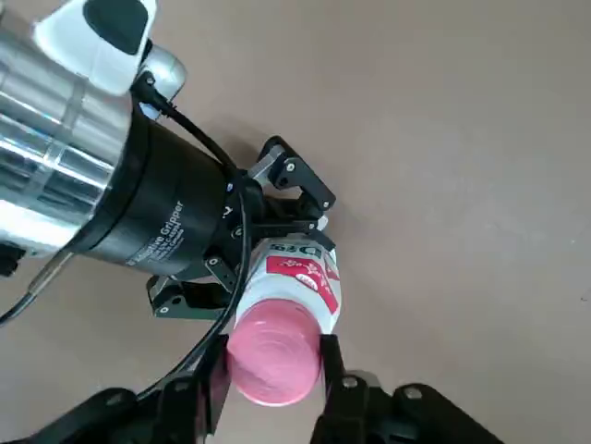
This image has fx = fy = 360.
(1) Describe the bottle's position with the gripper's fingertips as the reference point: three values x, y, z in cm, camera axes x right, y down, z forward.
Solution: (0.6, -2.1, -0.5)
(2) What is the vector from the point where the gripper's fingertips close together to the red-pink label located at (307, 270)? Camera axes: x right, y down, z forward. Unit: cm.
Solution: (1.4, -2.9, 3.9)
